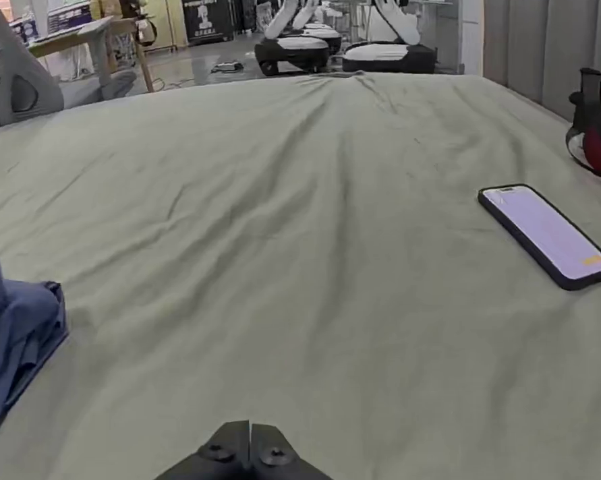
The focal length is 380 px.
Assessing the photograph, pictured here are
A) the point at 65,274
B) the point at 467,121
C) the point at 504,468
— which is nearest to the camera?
the point at 504,468

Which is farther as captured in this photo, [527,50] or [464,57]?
[464,57]

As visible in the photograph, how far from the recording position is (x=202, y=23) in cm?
651.5

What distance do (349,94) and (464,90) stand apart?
292 millimetres

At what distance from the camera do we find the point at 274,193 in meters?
0.42

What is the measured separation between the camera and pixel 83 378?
0.22 metres

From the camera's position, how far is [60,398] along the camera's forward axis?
0.681 ft

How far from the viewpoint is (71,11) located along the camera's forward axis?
1.66m

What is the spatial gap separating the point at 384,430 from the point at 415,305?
10.7 cm

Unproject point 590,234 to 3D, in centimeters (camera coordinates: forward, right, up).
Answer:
(33.8, 31.1, 0.9)

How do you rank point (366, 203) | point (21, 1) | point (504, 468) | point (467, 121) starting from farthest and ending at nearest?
point (21, 1)
point (467, 121)
point (366, 203)
point (504, 468)

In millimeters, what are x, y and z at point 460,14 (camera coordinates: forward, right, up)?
(2501, 1266, 1729)

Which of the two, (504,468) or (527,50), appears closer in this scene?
(504,468)

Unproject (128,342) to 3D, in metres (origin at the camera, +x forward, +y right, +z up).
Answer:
(0.251, -0.123, -0.074)

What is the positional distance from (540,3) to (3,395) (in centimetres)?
106.1

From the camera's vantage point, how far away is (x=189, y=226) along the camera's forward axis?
1.235 ft

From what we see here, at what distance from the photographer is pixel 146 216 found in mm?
396

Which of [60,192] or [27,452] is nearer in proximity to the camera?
[27,452]

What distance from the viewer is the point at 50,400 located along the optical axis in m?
0.20

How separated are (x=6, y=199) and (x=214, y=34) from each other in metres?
7.37

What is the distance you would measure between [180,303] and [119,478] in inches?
5.63

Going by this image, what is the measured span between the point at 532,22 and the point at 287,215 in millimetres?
779

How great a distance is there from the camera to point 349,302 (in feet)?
0.93
